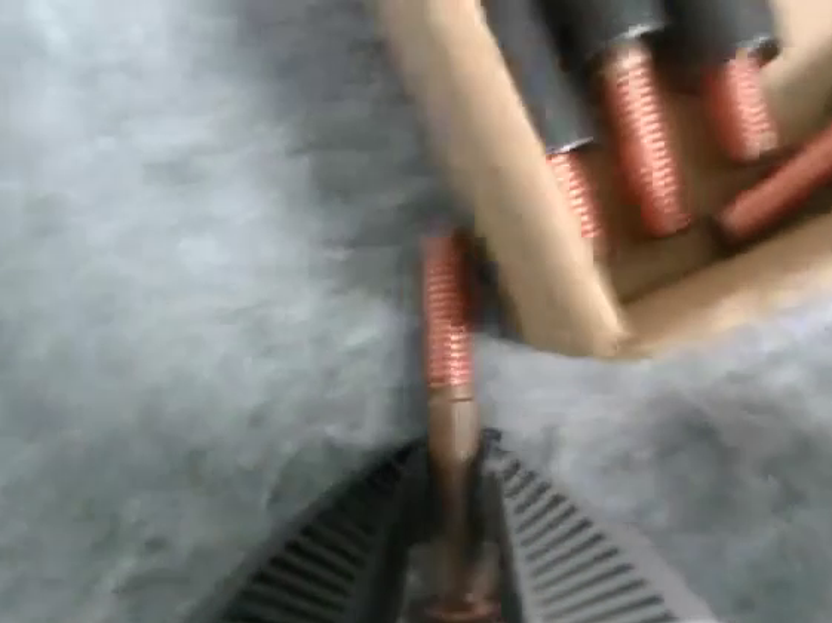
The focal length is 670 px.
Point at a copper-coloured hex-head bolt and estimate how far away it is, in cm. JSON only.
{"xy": [733, 89], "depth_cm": 11.2}
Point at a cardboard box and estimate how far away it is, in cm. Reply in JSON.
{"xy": [525, 218], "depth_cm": 9.4}
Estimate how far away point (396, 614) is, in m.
0.107
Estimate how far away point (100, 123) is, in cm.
12.2
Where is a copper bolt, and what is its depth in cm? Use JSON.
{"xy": [631, 92], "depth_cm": 11.3}
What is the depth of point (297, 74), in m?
0.123
